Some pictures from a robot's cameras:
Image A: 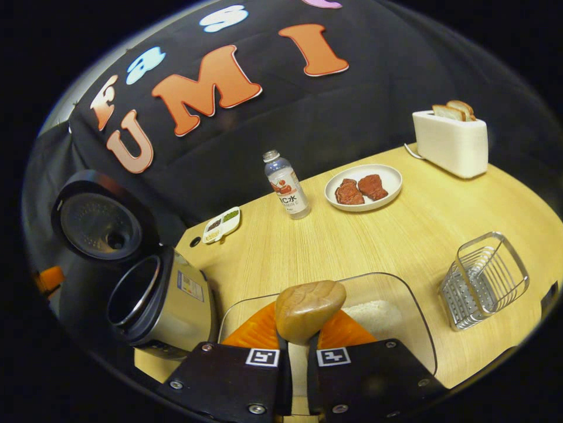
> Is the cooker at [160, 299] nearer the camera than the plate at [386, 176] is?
yes
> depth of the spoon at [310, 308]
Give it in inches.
roughly 3.2 inches
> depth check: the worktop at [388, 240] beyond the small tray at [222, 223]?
no
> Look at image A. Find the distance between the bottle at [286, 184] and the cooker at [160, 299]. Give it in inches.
roughly 14.8 inches
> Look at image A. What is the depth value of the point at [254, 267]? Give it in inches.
roughly 16.7 inches
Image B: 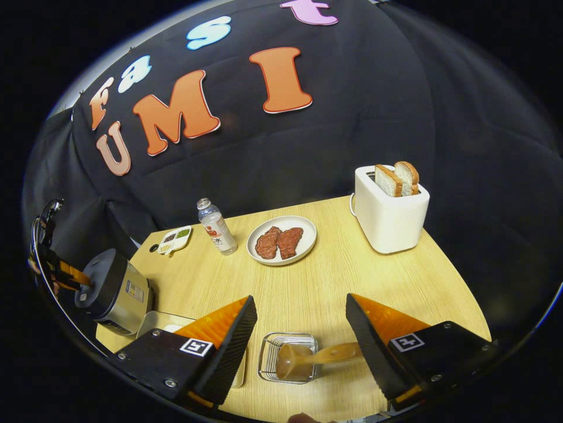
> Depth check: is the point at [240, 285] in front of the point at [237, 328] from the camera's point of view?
no
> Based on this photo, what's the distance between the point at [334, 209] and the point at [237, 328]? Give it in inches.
roughly 23.4 inches
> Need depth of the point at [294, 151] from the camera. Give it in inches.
roughly 25.8 inches
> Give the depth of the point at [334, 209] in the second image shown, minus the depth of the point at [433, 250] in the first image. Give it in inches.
16.1 inches
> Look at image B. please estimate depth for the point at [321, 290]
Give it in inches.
roughly 14.6 inches
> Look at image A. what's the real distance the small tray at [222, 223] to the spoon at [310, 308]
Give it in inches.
roughly 26.0 inches
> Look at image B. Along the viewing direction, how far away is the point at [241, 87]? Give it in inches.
roughly 20.2 inches
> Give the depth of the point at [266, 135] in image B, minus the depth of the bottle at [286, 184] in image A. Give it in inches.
7.0 inches
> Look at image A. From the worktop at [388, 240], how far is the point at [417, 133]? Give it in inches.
roughly 15.9 inches
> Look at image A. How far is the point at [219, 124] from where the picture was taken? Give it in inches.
roughly 24.0 inches
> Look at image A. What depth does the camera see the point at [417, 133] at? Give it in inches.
roughly 16.2 inches
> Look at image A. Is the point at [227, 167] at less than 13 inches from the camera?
no
